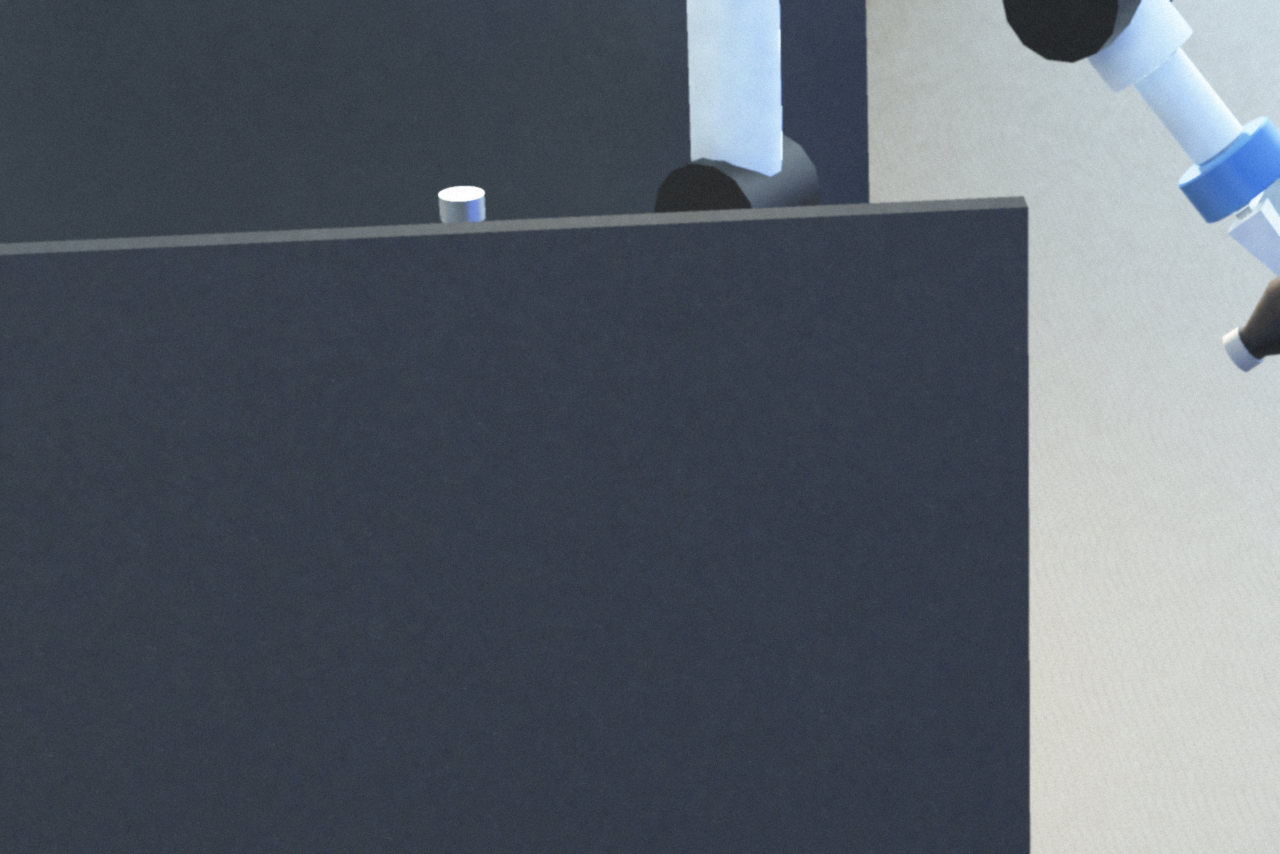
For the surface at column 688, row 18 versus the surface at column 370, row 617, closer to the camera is the surface at column 370, row 617.
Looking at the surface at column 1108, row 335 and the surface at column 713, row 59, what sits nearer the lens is the surface at column 713, row 59.
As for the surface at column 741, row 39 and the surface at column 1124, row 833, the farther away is the surface at column 1124, row 833.
